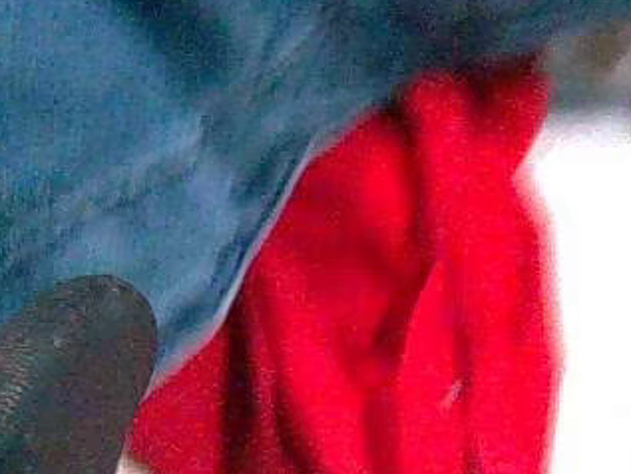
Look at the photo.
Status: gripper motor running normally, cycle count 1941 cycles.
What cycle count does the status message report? The status message reports 1941 cycles.
Can you tell if the spot at pixel (546, 395) is more than 30 cm away from the camera? (Y/N) N
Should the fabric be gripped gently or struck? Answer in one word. Gently
what depth is the red garment at (407, 357) at
I need it in cm. Digits only. 21.8
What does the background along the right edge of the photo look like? It is mostly bright, plain white, with a blurry brownish-grey patch near the top.
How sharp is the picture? Blurry and grainy
